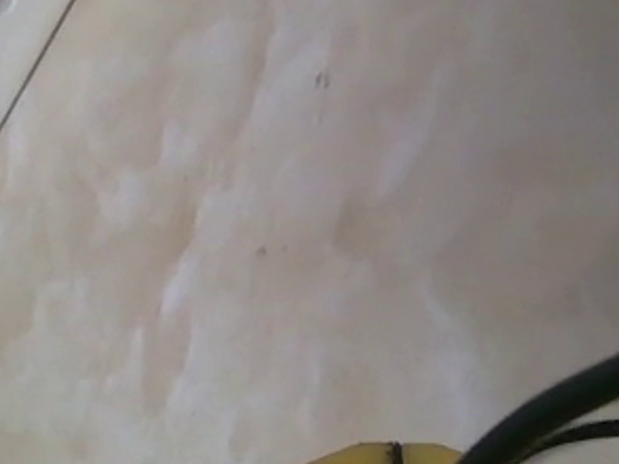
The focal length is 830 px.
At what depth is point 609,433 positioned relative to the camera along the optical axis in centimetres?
13.4

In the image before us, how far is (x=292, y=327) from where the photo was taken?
0.178 metres

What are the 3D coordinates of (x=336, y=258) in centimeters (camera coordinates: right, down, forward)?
(0.6, 0.5, 17.0)

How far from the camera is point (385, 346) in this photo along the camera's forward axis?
163 mm

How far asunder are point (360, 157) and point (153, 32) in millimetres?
72

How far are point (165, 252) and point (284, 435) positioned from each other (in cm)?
5.3

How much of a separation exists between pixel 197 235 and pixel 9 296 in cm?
7.9

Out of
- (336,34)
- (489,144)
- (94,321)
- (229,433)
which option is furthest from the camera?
(94,321)

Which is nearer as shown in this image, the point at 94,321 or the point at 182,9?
the point at 182,9

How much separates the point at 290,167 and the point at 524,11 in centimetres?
6.0

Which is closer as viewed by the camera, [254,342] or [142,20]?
[254,342]

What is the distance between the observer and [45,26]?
0.225m

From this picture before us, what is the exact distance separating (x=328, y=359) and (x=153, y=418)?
2.23 inches

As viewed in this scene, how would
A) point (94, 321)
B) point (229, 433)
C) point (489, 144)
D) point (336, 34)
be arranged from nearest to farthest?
point (489, 144) → point (336, 34) → point (229, 433) → point (94, 321)

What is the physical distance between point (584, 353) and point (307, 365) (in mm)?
61

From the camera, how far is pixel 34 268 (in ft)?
0.781

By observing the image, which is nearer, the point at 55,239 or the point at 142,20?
the point at 142,20

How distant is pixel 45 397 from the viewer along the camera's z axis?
0.771 feet

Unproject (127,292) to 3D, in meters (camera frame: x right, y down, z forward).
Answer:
(-0.044, 0.015, 0.212)

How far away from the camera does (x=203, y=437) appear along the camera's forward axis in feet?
0.641

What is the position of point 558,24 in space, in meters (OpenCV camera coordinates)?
(0.043, -0.036, 0.139)

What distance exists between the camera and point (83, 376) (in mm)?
224

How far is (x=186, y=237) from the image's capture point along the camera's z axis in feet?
0.652
